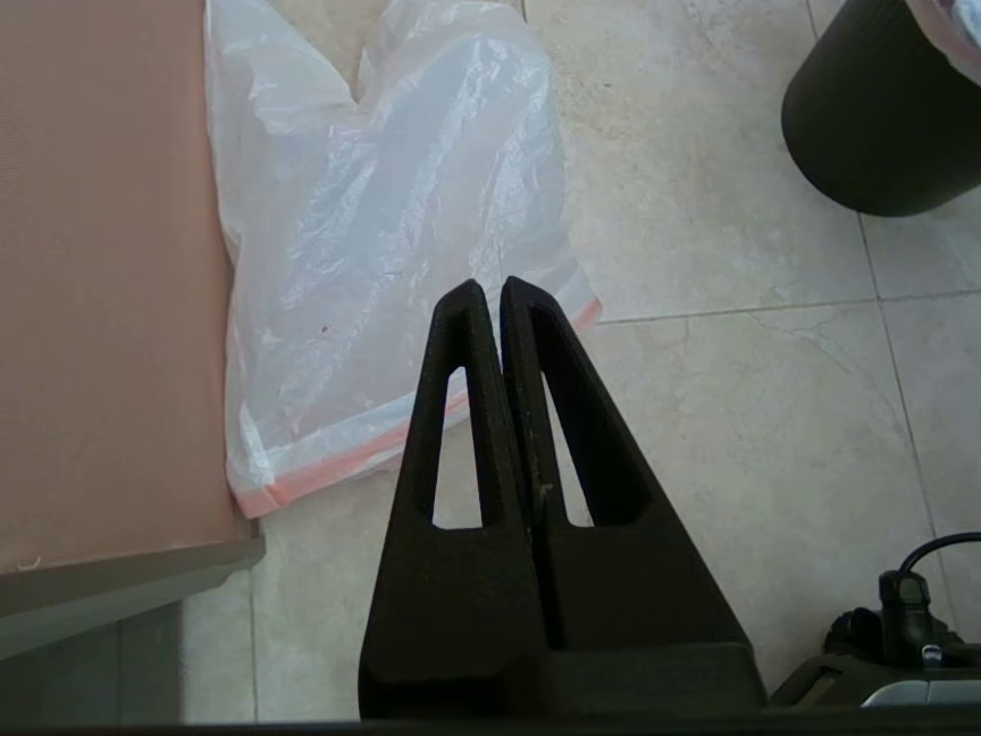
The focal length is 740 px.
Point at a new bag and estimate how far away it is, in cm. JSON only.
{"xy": [375, 225], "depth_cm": 58.2}
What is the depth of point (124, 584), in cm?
38.7
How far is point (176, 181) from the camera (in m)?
0.52
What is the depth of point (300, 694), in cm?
64.9
